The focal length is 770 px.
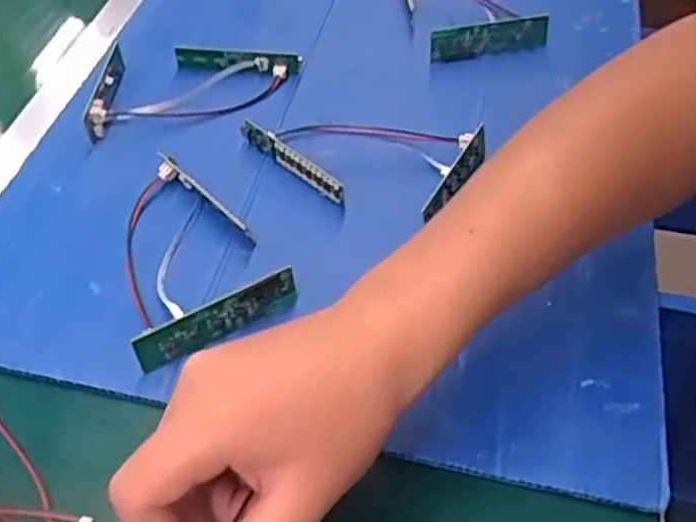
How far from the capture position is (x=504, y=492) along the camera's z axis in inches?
12.87

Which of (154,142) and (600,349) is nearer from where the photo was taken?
(600,349)

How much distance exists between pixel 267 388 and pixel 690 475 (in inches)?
25.68

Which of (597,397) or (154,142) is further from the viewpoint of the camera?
(154,142)

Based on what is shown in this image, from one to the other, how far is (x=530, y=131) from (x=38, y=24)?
1.054 metres

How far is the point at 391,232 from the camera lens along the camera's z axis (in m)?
0.435

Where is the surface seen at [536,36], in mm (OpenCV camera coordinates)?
(128, -152, 524)

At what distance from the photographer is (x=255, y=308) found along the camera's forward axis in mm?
370

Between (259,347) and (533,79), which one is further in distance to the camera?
(533,79)

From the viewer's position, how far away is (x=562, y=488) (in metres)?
0.321

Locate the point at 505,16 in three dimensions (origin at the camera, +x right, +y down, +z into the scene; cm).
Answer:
(11.1, -17.2, 54.3)

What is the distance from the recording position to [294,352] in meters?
0.271

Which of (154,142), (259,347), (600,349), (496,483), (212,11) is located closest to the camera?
(259,347)

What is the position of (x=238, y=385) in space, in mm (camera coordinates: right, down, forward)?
(-36, 41, 253)

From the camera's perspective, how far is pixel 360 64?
1.948 feet

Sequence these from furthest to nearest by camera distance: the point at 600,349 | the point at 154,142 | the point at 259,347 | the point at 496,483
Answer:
1. the point at 154,142
2. the point at 600,349
3. the point at 496,483
4. the point at 259,347

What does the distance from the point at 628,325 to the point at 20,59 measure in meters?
1.093

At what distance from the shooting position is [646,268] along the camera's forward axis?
1.290 ft

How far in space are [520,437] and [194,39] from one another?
512mm

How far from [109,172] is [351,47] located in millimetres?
238

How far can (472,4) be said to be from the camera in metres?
0.559

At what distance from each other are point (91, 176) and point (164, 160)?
4.6 cm

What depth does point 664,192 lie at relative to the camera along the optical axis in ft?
1.076
